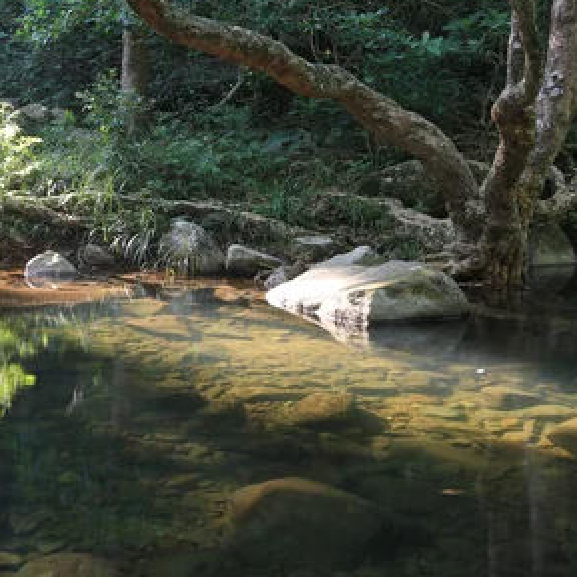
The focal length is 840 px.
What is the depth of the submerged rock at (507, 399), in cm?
440.6
